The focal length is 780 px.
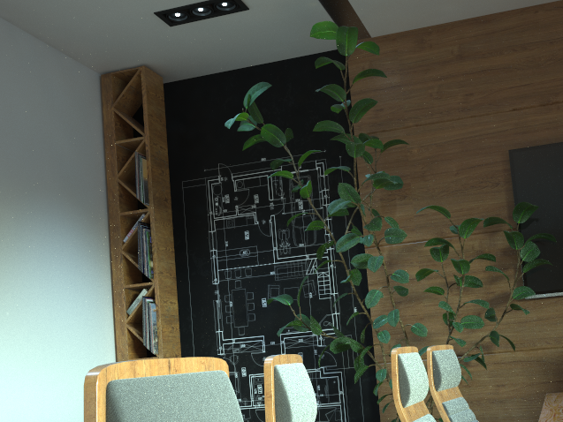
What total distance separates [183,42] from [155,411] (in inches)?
224

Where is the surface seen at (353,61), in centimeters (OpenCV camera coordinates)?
(61, -124, 661)

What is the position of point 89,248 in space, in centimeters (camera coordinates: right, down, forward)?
(-154, 31, 644)

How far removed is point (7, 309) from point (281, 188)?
2.45m

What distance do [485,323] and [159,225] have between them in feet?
9.16

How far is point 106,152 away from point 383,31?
253cm

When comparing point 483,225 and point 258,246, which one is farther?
point 258,246

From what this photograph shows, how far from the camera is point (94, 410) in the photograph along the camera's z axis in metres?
0.97

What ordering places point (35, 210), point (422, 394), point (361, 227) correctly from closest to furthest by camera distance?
point (422, 394) → point (35, 210) → point (361, 227)

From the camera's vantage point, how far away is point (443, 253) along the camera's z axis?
18.3 ft

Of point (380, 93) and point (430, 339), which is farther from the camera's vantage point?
point (380, 93)

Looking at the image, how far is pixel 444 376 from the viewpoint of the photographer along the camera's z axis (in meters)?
3.49

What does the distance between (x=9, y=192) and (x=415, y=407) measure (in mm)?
3793

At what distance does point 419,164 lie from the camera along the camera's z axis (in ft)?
20.6

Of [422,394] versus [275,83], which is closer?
[422,394]

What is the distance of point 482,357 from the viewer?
226 inches

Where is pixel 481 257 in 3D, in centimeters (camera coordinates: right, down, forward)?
(141, 33, 545)

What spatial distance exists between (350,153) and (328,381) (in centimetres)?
222

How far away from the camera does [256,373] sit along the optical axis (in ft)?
21.6

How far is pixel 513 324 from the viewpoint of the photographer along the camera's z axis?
5823mm

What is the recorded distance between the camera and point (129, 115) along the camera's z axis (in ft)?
23.3

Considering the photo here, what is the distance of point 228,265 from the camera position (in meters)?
6.82

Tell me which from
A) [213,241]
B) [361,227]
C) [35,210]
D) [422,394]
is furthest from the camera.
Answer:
[213,241]
